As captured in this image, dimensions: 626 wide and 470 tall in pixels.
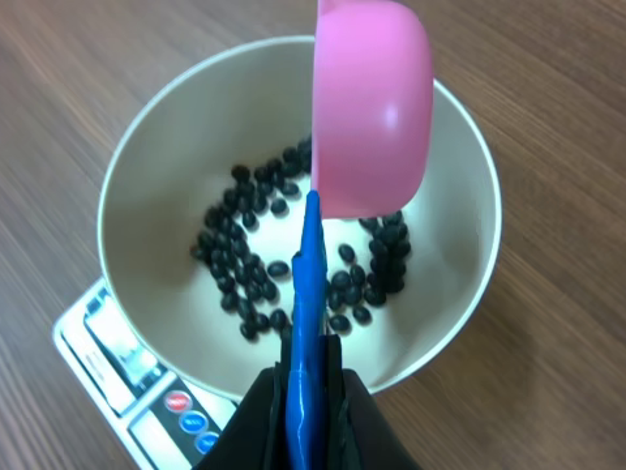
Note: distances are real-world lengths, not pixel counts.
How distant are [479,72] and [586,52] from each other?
0.267 ft

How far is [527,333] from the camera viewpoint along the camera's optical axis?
0.814 feet

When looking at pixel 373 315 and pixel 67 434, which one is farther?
pixel 67 434

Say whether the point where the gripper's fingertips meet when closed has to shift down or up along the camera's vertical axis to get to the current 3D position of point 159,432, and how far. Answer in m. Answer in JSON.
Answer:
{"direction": "down", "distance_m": 0.072}

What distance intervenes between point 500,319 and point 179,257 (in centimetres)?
18.8

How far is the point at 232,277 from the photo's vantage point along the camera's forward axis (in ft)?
0.760

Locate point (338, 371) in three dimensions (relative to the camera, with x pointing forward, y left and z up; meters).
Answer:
(0.086, -0.005, -0.028)

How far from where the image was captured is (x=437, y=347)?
14.9 cm

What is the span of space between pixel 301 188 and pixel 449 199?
85 mm

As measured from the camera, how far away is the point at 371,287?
0.222 m

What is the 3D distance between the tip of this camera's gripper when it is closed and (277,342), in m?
0.124

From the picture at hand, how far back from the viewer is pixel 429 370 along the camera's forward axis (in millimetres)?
245

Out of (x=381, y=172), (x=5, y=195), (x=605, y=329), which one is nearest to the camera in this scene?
(x=381, y=172)

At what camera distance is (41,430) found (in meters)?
0.249

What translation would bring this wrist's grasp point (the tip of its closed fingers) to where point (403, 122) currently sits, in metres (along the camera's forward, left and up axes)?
(0.025, -0.027, 0.067)

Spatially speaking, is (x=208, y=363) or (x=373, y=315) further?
(x=373, y=315)

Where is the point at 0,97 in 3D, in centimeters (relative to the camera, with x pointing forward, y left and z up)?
(34.2, 25.7, 11.3)

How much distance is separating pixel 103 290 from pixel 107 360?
0.138ft

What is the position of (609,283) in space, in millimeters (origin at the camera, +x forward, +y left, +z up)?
(254, -179, -29)

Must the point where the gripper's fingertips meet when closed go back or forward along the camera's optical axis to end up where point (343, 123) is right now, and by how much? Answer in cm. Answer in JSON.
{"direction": "forward", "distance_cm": 2.7}

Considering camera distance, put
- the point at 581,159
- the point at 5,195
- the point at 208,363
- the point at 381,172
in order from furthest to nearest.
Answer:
the point at 5,195 > the point at 581,159 > the point at 208,363 > the point at 381,172

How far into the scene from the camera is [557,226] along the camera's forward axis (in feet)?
0.884

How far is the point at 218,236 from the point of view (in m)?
0.237

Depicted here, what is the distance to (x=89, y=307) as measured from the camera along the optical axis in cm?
25.4

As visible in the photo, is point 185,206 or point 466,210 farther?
point 185,206

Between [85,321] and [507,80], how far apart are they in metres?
0.331

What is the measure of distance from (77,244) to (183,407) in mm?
141
